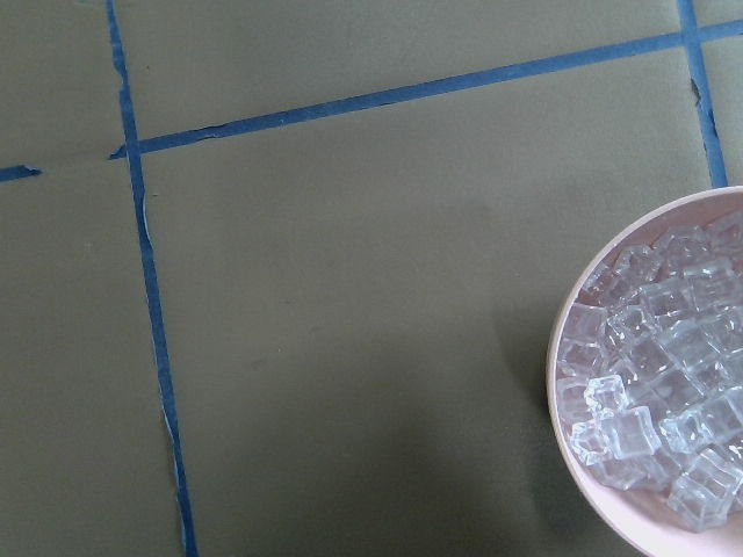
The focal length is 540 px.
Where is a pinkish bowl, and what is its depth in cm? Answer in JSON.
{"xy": [639, 515], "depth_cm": 30.9}
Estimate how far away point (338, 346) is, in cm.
38.4
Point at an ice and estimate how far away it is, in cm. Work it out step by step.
Pixel: (630, 434)
Endpoints: (623, 411), (636, 457)
Size in pixels = sqrt((636 - 623)^2 + (457 - 411)^2) = 48 px
Actual size: about 2.7 cm
Depth = focal length * actual size / size in pixels = 540 * 2.7 / 48 = 30.4 cm
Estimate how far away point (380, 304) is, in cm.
38.3
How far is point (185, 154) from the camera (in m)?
0.397
